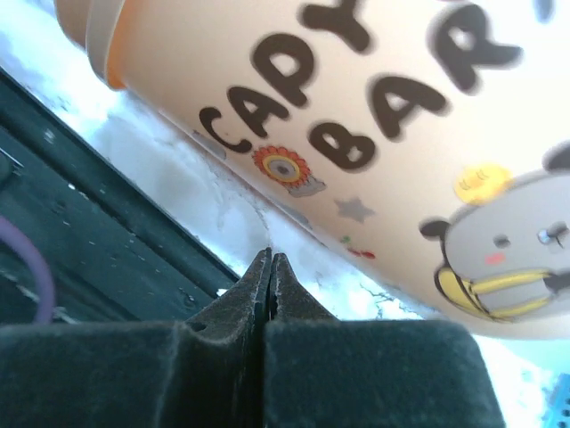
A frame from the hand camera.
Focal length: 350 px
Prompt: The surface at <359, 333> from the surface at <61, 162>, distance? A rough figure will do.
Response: About 0.23 m apart.

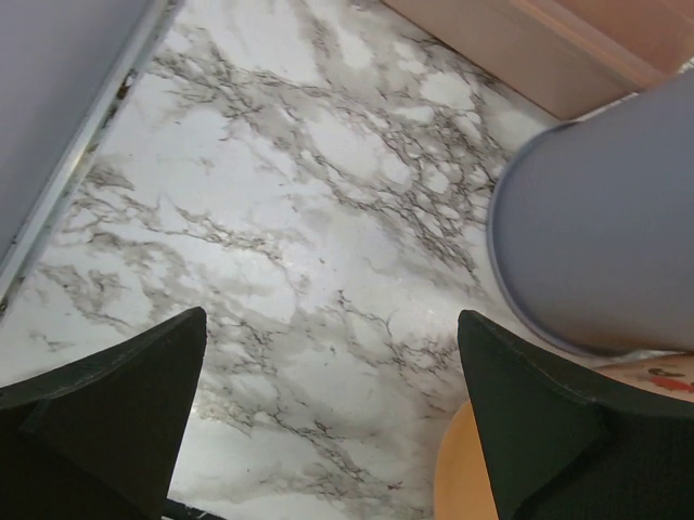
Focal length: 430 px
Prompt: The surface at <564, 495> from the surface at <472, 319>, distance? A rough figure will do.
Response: About 0.06 m apart.

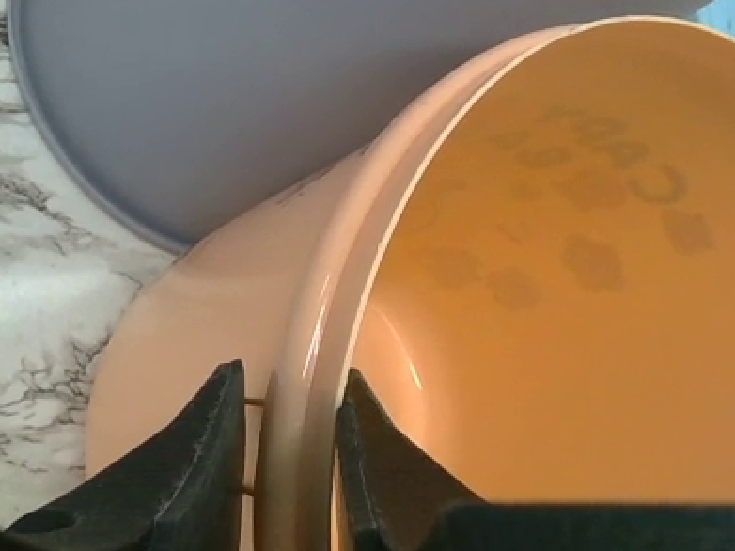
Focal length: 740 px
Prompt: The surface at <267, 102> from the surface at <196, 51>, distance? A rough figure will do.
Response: About 0.03 m apart.

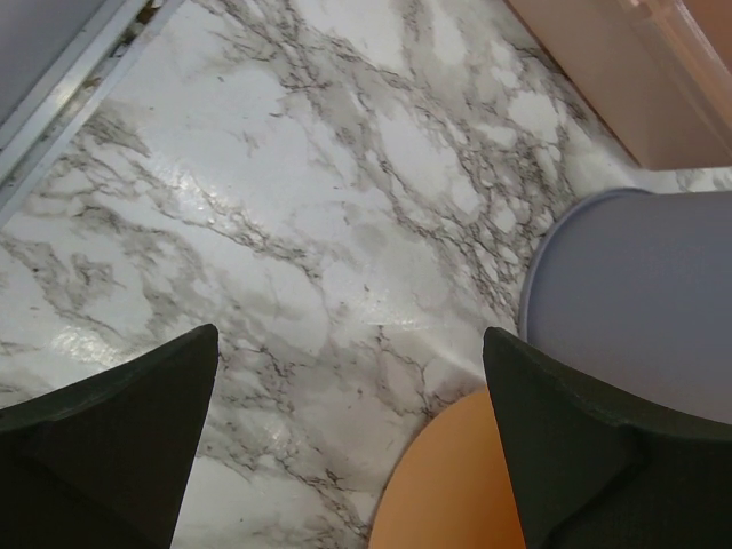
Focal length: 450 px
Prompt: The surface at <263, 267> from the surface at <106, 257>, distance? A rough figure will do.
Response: About 0.10 m apart.

